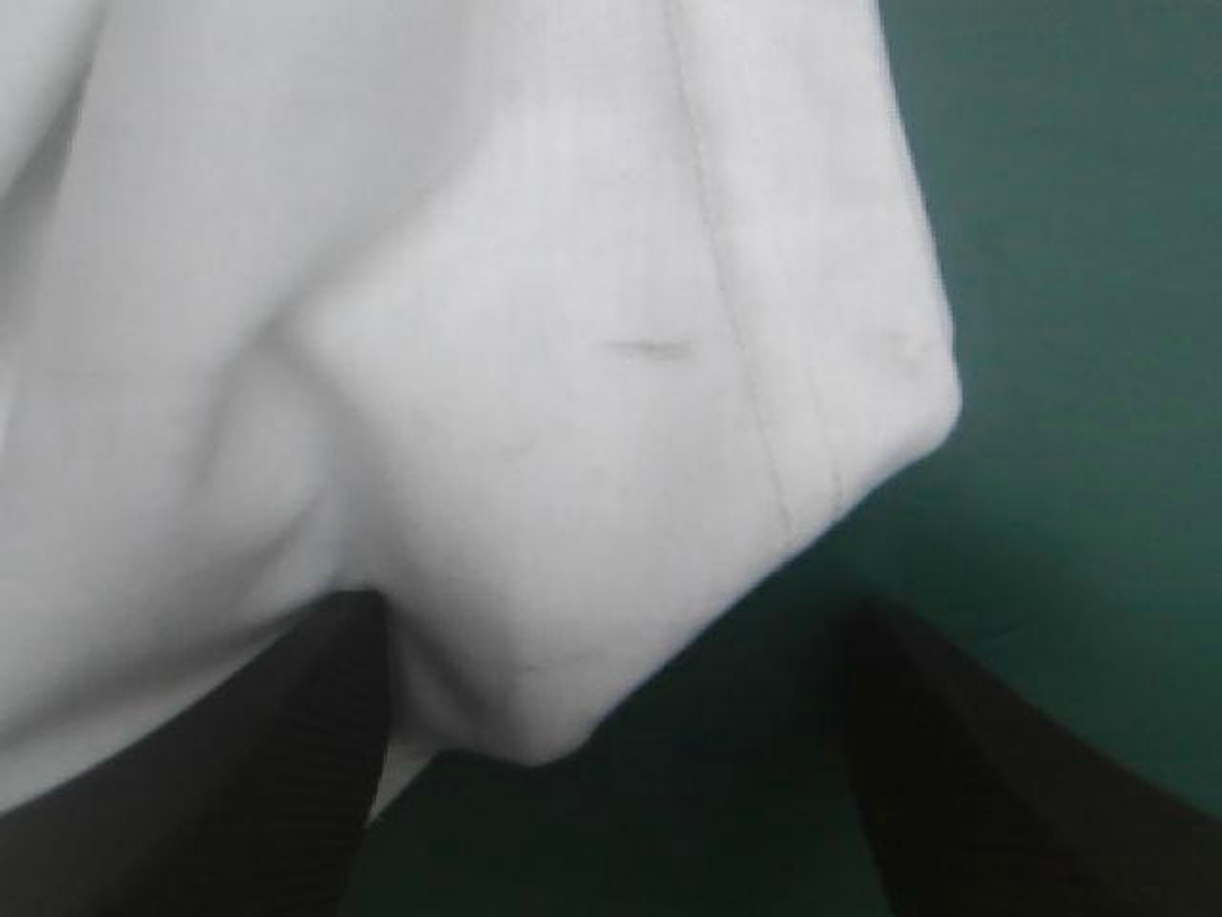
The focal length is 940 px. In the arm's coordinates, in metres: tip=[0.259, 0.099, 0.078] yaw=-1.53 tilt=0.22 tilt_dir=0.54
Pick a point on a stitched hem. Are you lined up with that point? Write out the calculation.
Stitched hem: at (812, 381)
Where the gripper would land: (618, 662)
Error right in the image ≈ 0.022 m
Error up in the image ≈ 0.038 m
Image right, in the arm's axes = (cos(yaw), sin(yaw)) = (cos(-1.53), sin(-1.53)) = (0.041, -0.999)
Image up, in the arm's axes = (-sin(yaw), cos(yaw)) = (0.999, 0.041)
Move = error right × image right + error up × image up = 0.022 × (0.041, -0.999) + 0.038 × (0.999, 0.041) = (0.039, -0.020) m
New position = tip + move = (0.259, 0.099) + (0.039, -0.020) = (0.298, 0.079) m
Distance to move = √(0.039² + (-0.020)²) = 0.044 m
Lined up (within 0.02 m)? 0.044 ≥ 0.02, so no
